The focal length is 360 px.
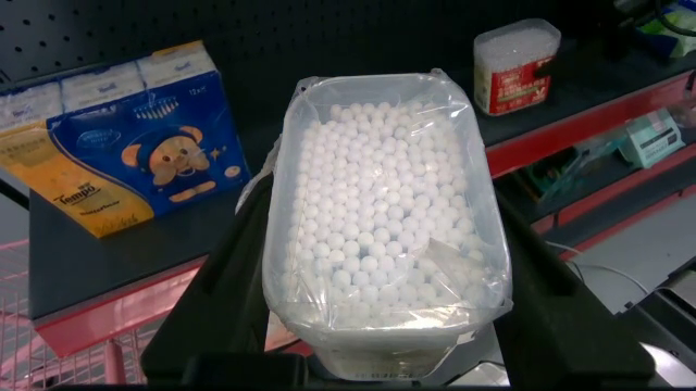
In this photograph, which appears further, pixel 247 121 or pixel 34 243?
pixel 247 121

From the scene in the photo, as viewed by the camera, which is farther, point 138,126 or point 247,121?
point 247,121

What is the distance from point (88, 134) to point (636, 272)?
5.524ft

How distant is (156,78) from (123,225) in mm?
155

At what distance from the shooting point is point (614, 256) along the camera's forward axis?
52.17 inches

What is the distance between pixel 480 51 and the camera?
0.432 m

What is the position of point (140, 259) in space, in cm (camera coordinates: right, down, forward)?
(-18.8, 5.5, 32.8)

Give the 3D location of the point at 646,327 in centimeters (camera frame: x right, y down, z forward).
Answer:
(36.6, 15.4, 41.8)

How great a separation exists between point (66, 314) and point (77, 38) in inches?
11.97

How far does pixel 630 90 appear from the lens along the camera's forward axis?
49.7cm

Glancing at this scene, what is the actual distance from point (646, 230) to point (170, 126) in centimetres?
174.8

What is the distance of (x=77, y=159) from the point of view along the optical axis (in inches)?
10.18

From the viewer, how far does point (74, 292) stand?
1.010ft

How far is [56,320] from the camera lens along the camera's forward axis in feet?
0.975

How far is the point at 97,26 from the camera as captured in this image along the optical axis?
0.398 metres

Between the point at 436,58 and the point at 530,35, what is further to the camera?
the point at 436,58

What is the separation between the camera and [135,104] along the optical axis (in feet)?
0.829

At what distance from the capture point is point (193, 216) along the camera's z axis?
0.355 m

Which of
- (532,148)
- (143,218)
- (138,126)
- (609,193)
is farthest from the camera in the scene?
(609,193)

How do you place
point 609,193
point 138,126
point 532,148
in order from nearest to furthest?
point 138,126
point 532,148
point 609,193

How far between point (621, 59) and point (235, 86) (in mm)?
588

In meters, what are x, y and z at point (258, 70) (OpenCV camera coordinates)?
(-0.122, -0.187, 0.511)

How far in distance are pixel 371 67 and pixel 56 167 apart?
0.417 meters
